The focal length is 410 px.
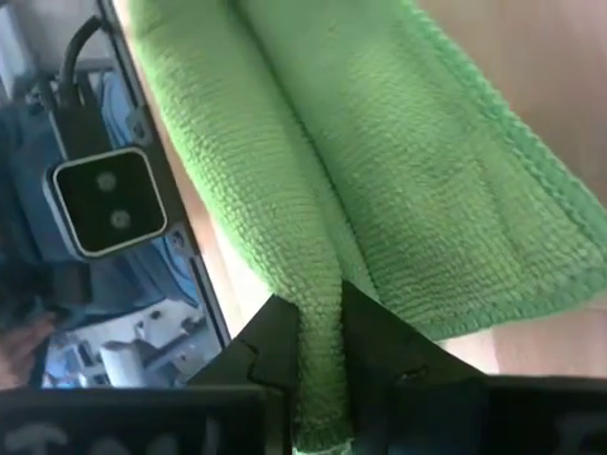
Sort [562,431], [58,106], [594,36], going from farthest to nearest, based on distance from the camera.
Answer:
[58,106]
[594,36]
[562,431]

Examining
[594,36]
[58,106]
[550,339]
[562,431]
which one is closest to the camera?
[562,431]

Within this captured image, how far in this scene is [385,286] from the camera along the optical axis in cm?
10.7

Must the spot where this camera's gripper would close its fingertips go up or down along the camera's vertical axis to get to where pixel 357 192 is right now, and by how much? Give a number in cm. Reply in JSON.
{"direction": "up", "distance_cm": 2.8}

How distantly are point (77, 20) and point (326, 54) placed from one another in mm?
159

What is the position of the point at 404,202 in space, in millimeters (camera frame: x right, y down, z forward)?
(24, -6, 102)

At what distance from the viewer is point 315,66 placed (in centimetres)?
10.9

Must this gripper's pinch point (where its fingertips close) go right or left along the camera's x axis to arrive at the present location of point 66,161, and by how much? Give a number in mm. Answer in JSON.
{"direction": "left", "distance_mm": 105}

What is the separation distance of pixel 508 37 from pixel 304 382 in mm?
80

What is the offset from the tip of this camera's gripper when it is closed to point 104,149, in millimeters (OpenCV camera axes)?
(-93, -55, 74)

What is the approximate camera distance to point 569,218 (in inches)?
3.37

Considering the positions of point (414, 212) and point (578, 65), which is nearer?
point (578, 65)

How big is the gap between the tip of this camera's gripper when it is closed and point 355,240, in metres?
0.020

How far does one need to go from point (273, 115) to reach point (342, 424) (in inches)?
2.97

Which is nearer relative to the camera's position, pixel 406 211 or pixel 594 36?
pixel 594 36

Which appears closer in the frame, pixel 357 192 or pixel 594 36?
pixel 594 36

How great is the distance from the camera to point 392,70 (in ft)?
0.331

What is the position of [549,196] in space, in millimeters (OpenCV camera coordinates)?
(49, -6, 87)

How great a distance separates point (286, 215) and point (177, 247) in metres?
0.135

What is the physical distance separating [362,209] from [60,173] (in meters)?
0.137

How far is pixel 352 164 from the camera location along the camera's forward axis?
109 mm

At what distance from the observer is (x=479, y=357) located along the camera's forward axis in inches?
4.52

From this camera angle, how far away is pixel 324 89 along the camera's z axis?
0.358 ft

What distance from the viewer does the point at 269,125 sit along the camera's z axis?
106mm

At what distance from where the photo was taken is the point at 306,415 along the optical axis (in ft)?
0.274

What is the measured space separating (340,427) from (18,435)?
0.065 metres

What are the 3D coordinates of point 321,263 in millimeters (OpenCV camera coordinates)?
(4, 8, 95)
